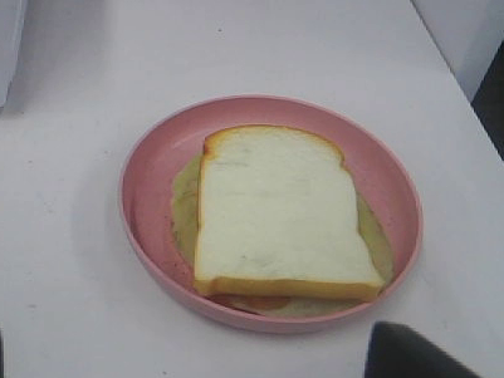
**Question:** how wide would u say the shallow round pink plate is
Use millimeters. Format: JSON
**Answer:** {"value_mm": 205}

